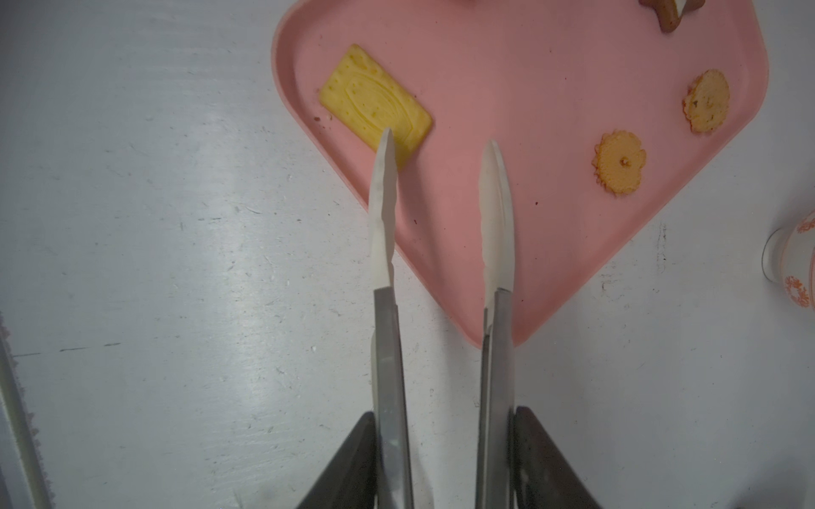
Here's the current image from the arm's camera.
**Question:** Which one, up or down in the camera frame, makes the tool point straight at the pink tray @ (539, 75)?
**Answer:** up

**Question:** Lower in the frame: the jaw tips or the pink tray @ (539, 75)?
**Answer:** the jaw tips

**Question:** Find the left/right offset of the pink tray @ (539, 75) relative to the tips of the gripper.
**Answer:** 7.0 cm to the right

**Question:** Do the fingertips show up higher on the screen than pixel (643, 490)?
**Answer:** yes

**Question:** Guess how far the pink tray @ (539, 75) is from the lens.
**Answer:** about 19.3 cm

